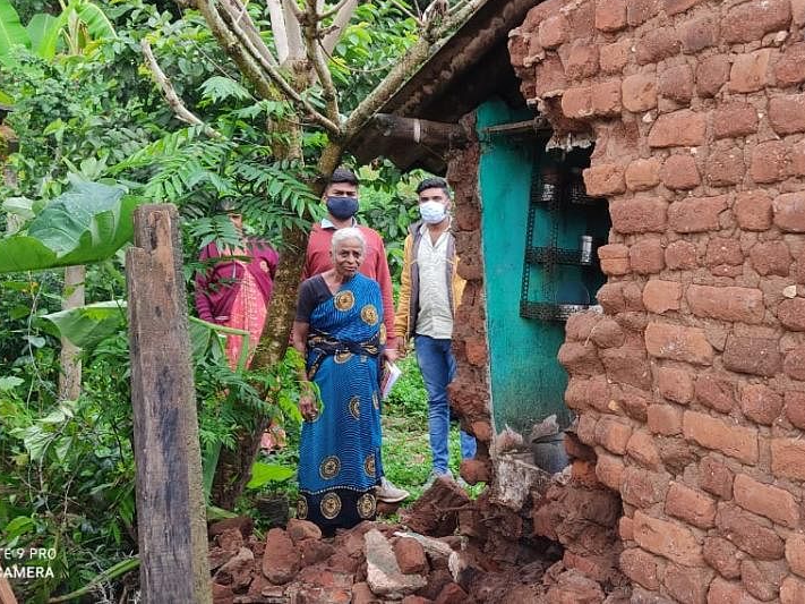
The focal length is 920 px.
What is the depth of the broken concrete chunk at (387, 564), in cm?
421.5
